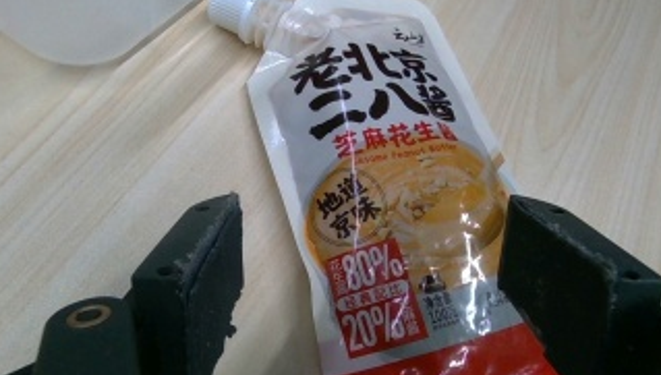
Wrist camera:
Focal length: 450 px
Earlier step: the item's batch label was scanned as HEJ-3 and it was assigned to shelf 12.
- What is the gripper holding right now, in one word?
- Nothing
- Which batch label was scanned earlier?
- The batch label scanned earlier was HEJ-3.
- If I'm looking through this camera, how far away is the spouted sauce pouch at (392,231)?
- Approx. 134 mm
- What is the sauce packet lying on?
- The sauce packet is lying on a light wood-grain surface.
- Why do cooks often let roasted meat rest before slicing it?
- Resting helps the meat keep more of its juices when it is cut.
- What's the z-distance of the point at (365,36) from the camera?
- Approx. 172 mm
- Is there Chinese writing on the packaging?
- Yes, there is.
